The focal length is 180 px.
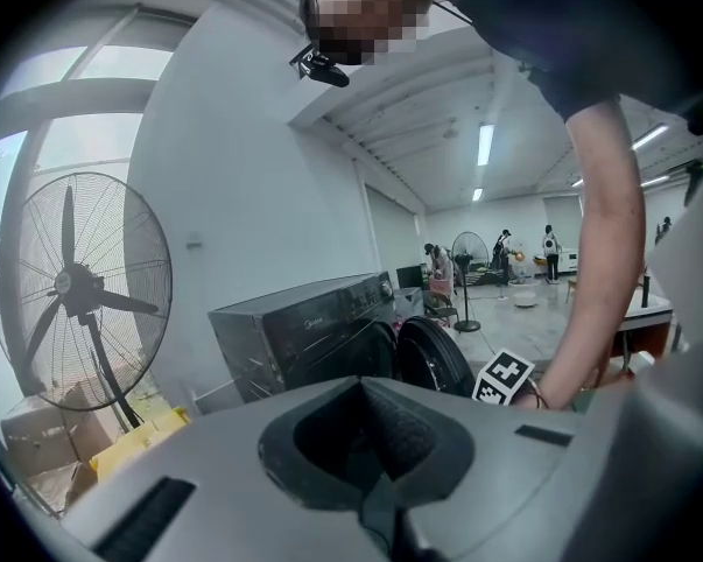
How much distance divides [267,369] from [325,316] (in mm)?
178

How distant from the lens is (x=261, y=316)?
0.297 metres

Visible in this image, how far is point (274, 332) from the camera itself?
0.305 m

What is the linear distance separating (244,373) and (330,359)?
266 millimetres

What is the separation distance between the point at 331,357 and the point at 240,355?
0.246 meters

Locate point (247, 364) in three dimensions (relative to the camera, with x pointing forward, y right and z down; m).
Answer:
(0.388, -0.267, 0.212)

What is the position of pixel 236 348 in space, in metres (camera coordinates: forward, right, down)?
(0.410, -0.314, 0.180)

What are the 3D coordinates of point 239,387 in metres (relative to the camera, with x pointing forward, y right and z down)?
(0.498, -0.395, 0.372)

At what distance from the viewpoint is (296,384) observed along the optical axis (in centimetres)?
31.8

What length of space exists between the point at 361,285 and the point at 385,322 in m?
0.227

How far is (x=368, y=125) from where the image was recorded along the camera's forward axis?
2.089 metres

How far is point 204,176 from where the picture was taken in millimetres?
829

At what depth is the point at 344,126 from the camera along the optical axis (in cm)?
207.6

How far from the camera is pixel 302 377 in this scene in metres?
0.333

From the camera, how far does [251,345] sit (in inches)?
13.62

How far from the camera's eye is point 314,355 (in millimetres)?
368
